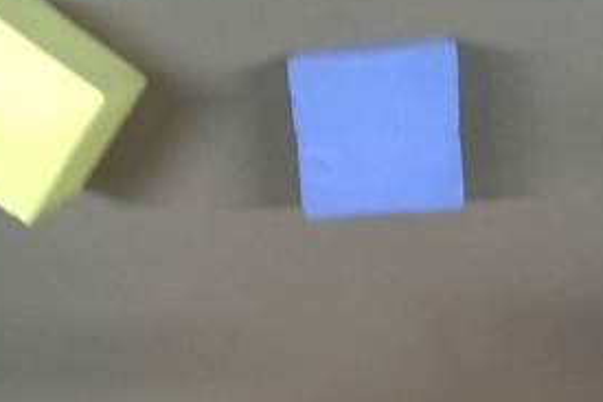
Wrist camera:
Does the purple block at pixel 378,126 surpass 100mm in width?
no
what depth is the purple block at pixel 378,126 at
Somewhere near 303mm.
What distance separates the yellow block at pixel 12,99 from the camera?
Somewhere near 304mm.
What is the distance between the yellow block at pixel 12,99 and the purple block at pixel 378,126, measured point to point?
Around 132mm.
